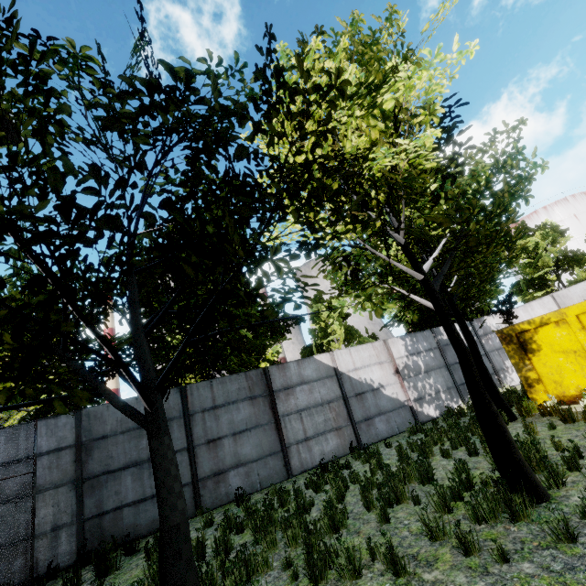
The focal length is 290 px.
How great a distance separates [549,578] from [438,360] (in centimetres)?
1176

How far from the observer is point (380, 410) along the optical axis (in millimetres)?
11828

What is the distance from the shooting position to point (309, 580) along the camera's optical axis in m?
3.91

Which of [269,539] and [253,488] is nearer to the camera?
[269,539]

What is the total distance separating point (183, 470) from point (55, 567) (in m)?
3.21

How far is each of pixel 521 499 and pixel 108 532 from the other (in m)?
9.55

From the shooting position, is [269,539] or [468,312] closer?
[269,539]

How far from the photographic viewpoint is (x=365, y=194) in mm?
4480

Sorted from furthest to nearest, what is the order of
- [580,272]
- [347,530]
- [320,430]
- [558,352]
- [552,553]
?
[580,272]
[320,430]
[558,352]
[347,530]
[552,553]

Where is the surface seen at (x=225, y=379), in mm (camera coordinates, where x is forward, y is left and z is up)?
(10219, 2347, -3018)

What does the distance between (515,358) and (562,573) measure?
8.31 meters

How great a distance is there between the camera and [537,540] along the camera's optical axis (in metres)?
3.47

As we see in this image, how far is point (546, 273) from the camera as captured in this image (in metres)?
19.2

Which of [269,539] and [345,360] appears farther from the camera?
[345,360]

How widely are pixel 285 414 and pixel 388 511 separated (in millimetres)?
5603

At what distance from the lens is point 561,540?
3312mm

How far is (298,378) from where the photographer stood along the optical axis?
443 inches

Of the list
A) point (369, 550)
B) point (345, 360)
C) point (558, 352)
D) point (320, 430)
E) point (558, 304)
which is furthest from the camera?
point (558, 304)

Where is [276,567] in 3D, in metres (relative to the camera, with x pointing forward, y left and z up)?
(4.57, 0.26, -4.28)

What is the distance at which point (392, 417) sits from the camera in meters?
11.9

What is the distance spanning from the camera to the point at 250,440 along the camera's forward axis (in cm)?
976

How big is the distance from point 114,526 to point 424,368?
490 inches

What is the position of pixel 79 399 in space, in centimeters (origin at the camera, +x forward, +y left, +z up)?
(262, 191, -95)
